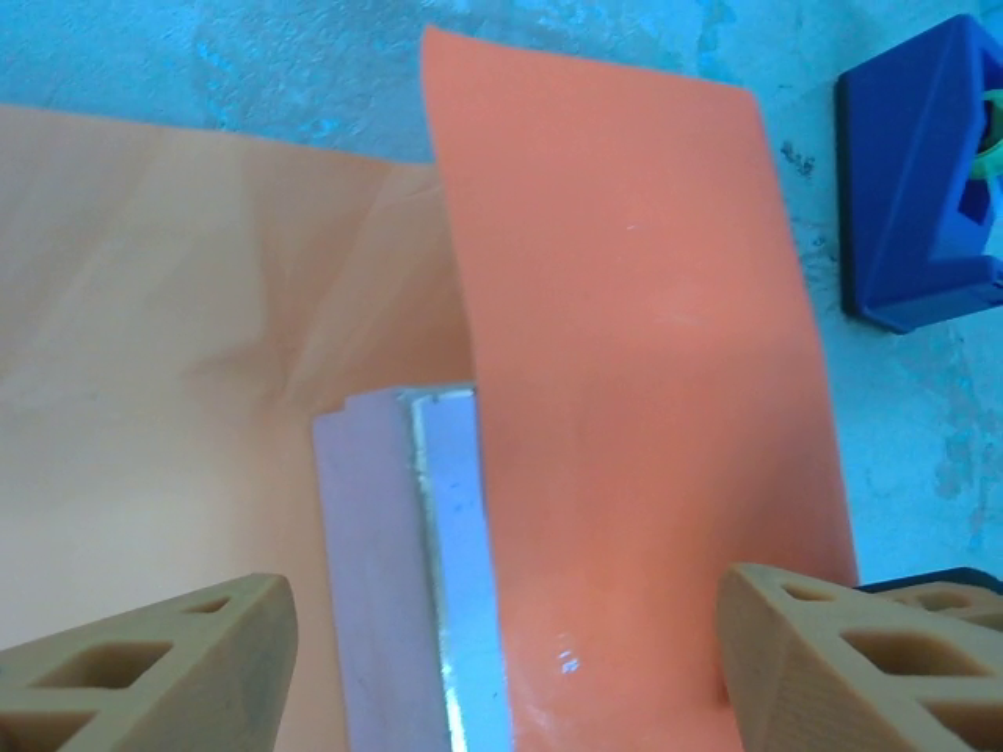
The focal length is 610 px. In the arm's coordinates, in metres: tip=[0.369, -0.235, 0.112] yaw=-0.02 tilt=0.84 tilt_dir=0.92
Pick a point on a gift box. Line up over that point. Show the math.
Gift box: at (394, 549)
Where the gripper would land: (421, 574)
Offset right in the picture ≈ 0.000 m
Offset up in the picture ≈ 0.003 m
Picture right, in the arm's axes = (cos(yaw), sin(yaw)) = (cos(-0.02), sin(-0.02)) = (1.000, -0.020)
Picture up, in the arm's axes = (-sin(yaw), cos(yaw)) = (0.020, 1.000)
Move = offset right × picture right + offset up × picture up = 0.000 × (1.000, -0.020) + 0.003 × (0.020, 1.000) = (0.000, 0.003) m
New position = tip + move = (0.369, -0.235) + (0.000, 0.003) = (0.369, -0.232) m
Distance to move = √(0.000² + 0.003²) = 0.003 m
Lined up to begin with (within 0.02 m)? 0.003 < 0.02, so yes
